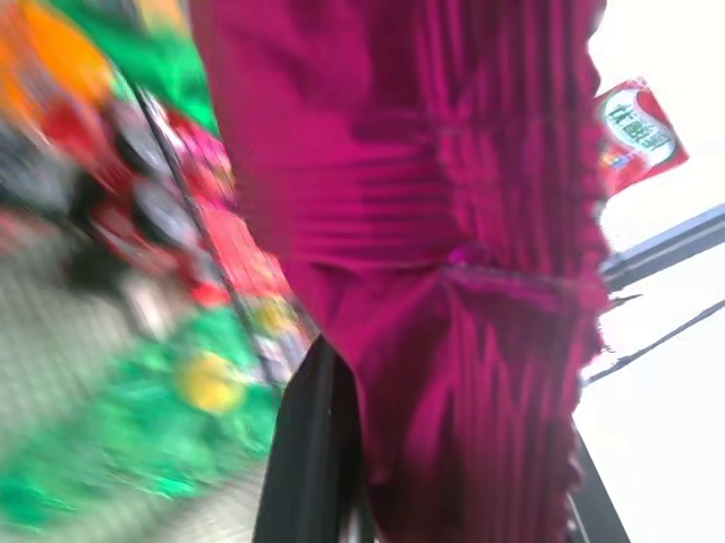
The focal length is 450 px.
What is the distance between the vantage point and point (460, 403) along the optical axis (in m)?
0.062

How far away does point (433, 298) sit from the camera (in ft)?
0.210

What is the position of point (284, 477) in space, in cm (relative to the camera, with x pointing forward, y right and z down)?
(6.1, -1.0, 2.9)

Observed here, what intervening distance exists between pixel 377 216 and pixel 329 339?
2.1cm

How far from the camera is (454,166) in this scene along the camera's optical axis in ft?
0.204

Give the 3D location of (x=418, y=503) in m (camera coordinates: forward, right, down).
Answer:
(0.065, 0.009, 0.034)

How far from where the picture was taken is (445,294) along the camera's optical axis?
2.51 inches

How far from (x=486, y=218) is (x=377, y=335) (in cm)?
2.3

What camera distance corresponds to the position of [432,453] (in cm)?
6.4

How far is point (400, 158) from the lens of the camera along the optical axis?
0.211 feet

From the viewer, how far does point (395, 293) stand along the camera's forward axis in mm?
66

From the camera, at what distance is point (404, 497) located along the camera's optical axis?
0.065 metres

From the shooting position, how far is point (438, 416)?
0.063m

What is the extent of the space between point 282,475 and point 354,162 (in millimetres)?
46

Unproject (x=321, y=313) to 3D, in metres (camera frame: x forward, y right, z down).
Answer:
(0.071, -0.006, 0.007)

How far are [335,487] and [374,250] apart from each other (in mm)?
34
